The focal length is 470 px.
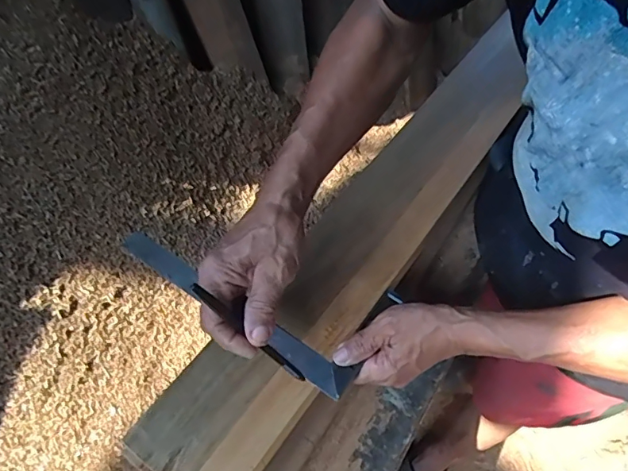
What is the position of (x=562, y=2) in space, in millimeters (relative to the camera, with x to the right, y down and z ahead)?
(140, -130, 273)

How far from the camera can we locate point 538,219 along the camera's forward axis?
0.432 metres

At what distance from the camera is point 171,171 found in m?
0.904

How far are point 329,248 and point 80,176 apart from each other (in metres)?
0.485

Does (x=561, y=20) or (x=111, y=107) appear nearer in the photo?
(x=561, y=20)

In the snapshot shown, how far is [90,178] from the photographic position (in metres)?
0.795

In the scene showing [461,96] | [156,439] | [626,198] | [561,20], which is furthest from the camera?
[461,96]

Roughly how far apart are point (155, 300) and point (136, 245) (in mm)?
357

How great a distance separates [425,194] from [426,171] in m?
0.043

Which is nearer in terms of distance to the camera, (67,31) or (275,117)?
(67,31)

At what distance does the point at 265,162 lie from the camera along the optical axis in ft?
3.735

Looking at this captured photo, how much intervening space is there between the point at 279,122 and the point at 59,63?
0.523 m

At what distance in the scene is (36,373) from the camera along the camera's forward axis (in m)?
0.758

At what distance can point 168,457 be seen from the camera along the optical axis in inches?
16.17

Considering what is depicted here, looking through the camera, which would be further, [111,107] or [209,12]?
[209,12]

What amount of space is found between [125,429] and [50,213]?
382 mm

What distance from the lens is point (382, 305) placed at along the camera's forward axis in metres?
0.496

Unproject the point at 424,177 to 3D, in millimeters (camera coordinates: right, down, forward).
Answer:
(139, -72, 599)

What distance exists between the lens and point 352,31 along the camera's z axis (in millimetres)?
433

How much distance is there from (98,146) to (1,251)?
223 millimetres

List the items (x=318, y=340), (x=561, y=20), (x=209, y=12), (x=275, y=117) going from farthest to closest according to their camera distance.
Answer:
(x=275, y=117)
(x=209, y=12)
(x=318, y=340)
(x=561, y=20)

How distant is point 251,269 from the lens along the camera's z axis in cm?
38.5

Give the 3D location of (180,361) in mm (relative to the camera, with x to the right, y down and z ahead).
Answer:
(-246, 233, 865)
